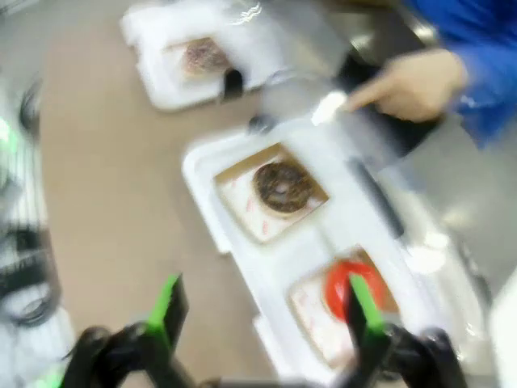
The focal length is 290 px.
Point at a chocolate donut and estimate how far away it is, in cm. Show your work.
Position in the image: (283, 185)
Edges: (257, 170), (306, 202)
Size in the image = sqrt((306 - 257)**2 + (202 - 170)**2) = 59 px
Real size ~ 9.3 cm
Depth = focal length * real size / size in the image = 290 * 9.3 / 59 = 45.7 cm
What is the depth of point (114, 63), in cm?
56.5
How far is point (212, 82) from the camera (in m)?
0.548
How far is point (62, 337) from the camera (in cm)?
44.1
